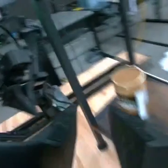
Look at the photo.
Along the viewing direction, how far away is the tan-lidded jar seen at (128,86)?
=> 27.7 centimetres
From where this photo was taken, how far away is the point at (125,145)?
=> 7.8 centimetres
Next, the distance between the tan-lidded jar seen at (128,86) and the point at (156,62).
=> 189.5 centimetres
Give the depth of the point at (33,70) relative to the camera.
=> 36.5 centimetres
